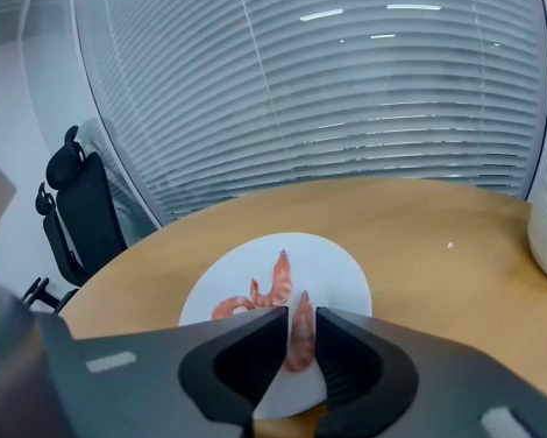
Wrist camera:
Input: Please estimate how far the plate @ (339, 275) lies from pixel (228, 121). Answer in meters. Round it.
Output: I get 0.33 meters.
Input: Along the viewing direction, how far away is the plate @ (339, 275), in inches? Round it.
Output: Somewhere near 5 inches.
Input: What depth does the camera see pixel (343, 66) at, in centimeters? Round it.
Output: Looks like 20 centimeters.
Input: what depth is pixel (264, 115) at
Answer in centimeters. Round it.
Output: 29 centimeters from the camera.
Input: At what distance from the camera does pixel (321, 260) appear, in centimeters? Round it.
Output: Somewhere near 14 centimeters.
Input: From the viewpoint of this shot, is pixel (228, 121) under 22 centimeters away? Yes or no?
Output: no
